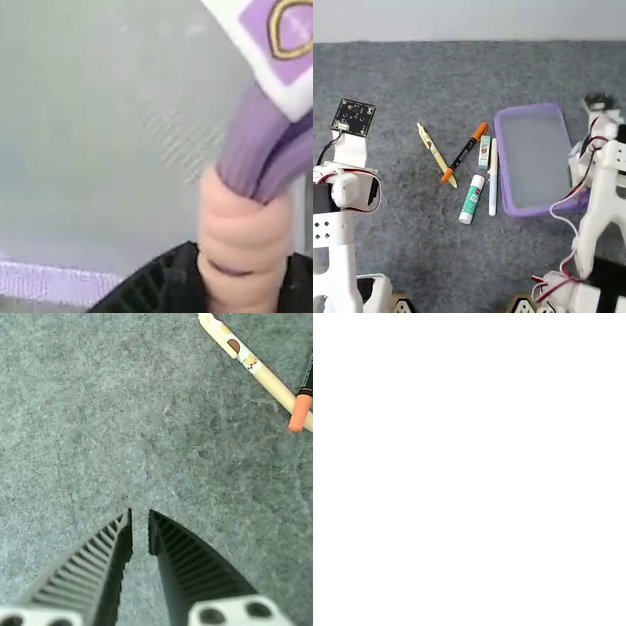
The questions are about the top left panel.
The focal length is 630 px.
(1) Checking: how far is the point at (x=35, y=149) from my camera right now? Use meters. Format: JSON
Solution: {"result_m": 0.214}
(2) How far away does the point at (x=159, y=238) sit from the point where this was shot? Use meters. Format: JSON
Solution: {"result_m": 0.215}
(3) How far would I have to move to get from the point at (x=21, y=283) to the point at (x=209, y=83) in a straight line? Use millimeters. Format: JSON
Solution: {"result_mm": 94}
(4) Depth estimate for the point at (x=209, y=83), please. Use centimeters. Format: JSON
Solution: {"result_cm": 19.8}
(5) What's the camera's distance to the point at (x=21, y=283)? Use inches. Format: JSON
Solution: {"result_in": 8.9}
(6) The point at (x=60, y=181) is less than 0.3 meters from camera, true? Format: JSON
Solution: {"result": true}
